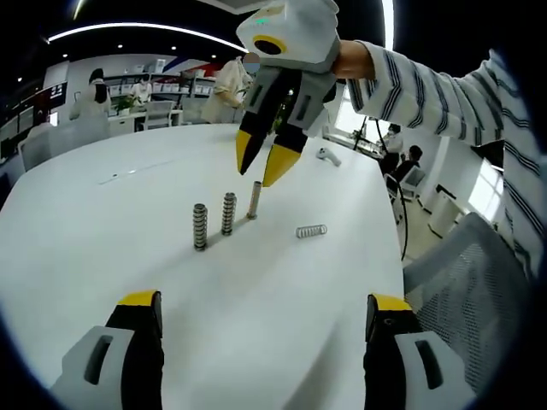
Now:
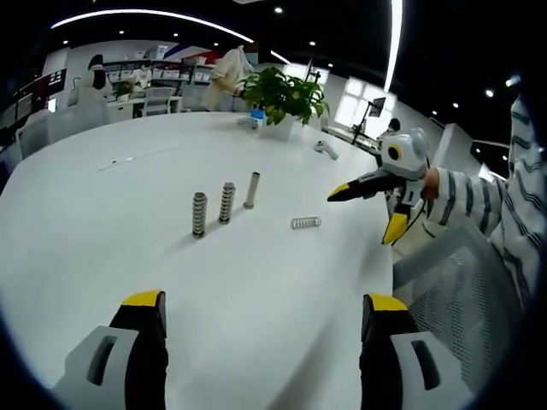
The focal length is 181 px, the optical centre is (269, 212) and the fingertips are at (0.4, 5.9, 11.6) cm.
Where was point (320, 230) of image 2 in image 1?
[326, 238]
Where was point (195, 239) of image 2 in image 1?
[196, 252]
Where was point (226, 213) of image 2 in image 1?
[228, 225]
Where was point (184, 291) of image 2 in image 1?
[185, 300]
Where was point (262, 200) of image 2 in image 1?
[265, 210]
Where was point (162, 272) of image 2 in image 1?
[161, 282]
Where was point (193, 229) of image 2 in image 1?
[194, 242]
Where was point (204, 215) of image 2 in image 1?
[205, 227]
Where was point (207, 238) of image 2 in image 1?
[209, 250]
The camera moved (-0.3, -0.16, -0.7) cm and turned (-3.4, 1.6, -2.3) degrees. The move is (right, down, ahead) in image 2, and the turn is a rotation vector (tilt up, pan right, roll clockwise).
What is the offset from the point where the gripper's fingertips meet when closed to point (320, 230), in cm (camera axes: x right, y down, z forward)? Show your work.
Match in image 1: (326, 238)
Lens distortion: small
Corrected for the turn = (326, 238) rotated by (3.4, -1.6, 2.3) degrees = (319, 229)
Parallax in x = 319 − 320 = -1 px, too small to triangulate
Depth ≈ 28.8 cm
Right of the camera ≈ 8.5 cm
Down from the camera ≈ 2.9 cm
From the fingertips = (right, down, depth) − fingertips = (8.5, 2.9, 28.8) − (0.4, 5.9, 11.6) = (8.1, -3.0, 17.2) cm
Between the fingers? no
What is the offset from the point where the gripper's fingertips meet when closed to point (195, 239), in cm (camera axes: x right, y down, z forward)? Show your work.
Match in image 1: (196, 252)
Lens distortion: small
Corrected for the turn = (196, 252) rotated by (3.4, -1.6, 2.3) degrees = (190, 238)
Parallax in x = 190 − 195 = -5 px, too small to triangulate
Depth ≈ 20.5 cm
Right of the camera ≈ -9.0 cm
Down from the camera ≈ 3.3 cm
From the fingertips = (right, down, depth) − fingertips = (-9.0, 3.3, 20.5) − (0.4, 5.9, 11.6) = (-9.4, -2.6, 8.9) cm
Between the fingers? no
